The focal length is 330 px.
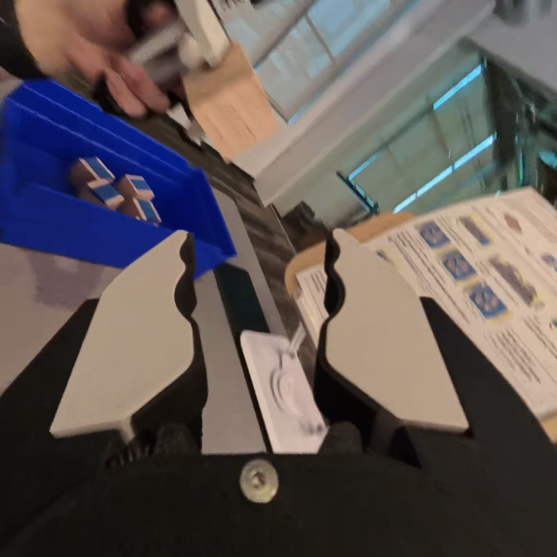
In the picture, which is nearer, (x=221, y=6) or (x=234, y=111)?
(x=234, y=111)

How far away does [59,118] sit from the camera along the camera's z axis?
1.392 ft

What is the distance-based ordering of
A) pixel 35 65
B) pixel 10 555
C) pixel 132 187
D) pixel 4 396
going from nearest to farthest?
pixel 10 555, pixel 4 396, pixel 35 65, pixel 132 187

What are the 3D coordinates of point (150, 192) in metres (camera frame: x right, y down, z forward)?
(-0.216, -0.146, 0.533)

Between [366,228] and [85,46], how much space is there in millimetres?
431

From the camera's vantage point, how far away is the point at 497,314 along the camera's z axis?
44.0 centimetres

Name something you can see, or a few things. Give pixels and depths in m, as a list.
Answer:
- printed sheet (487, 291): 0.455 m
- blue bin (49, 232): 0.339 m

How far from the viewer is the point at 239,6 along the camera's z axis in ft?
0.85

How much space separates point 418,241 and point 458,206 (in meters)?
0.10

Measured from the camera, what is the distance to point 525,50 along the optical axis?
2591mm

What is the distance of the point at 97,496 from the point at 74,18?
0.32 meters

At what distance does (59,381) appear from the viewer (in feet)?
0.23

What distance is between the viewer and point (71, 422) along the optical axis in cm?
6.3

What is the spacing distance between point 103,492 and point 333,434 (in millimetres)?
38

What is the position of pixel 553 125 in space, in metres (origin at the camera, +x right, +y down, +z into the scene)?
(2.727, -1.539, 3.284)

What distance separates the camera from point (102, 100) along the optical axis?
25.1cm

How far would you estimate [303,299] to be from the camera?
1.653 ft

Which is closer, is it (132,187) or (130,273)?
(130,273)
